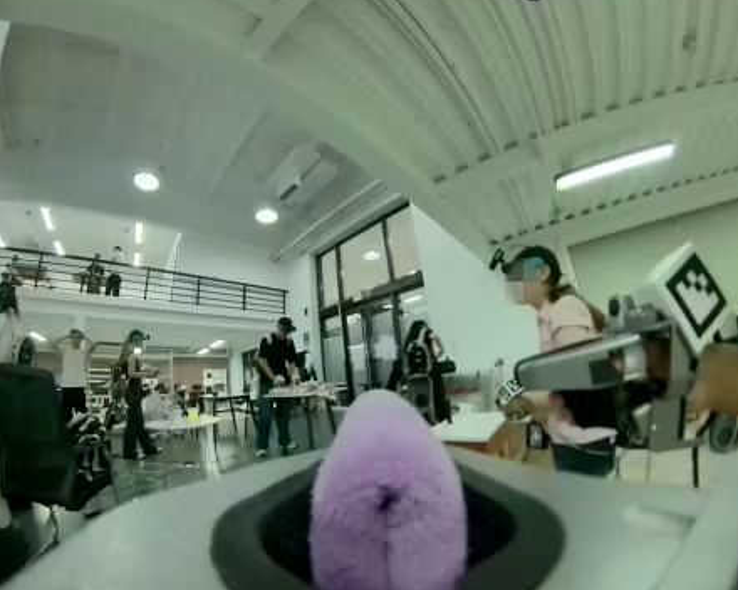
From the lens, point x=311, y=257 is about 6773mm away.
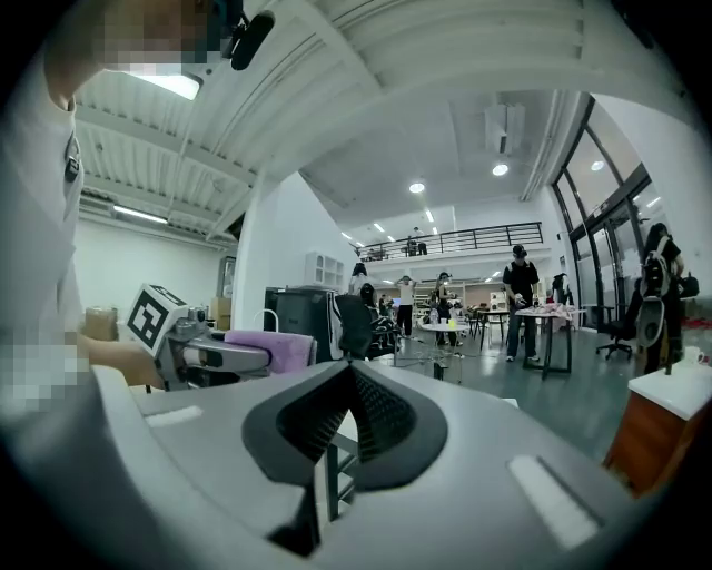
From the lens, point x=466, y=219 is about 5340mm away.
